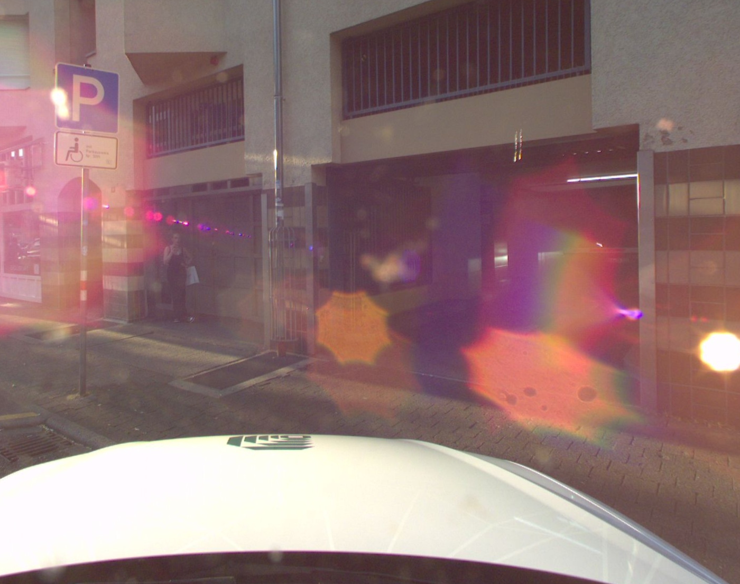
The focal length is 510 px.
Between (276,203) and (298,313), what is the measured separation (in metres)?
1.38

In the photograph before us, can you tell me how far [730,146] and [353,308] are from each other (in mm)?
4501

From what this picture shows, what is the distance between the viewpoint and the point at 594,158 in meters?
6.61

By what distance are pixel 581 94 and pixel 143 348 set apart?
227 inches

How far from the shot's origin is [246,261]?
878 cm

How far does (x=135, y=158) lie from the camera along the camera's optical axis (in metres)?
7.96

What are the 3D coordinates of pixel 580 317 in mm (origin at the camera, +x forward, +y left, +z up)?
(9085, -3190, -347)

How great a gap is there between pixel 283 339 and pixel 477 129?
3.25 meters

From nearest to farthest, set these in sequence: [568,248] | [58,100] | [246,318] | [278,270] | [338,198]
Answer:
[58,100], [278,270], [338,198], [246,318], [568,248]

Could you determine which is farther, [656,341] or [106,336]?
[106,336]

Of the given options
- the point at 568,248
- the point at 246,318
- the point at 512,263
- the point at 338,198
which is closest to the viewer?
the point at 338,198

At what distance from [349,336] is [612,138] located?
147 inches

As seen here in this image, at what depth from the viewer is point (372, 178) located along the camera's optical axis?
7404 millimetres

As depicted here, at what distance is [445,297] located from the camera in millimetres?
10559

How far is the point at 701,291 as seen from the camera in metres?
4.47

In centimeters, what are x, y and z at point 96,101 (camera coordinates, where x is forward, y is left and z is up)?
(434, 260, 178)

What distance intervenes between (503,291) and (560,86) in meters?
7.17

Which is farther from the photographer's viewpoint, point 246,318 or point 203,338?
point 246,318

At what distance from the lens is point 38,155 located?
31.5 feet

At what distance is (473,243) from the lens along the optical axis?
420 inches

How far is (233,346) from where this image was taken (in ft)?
22.5

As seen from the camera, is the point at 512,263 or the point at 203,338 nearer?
the point at 203,338

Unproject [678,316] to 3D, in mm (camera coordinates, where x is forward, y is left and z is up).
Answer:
(4541, -2277, -152)
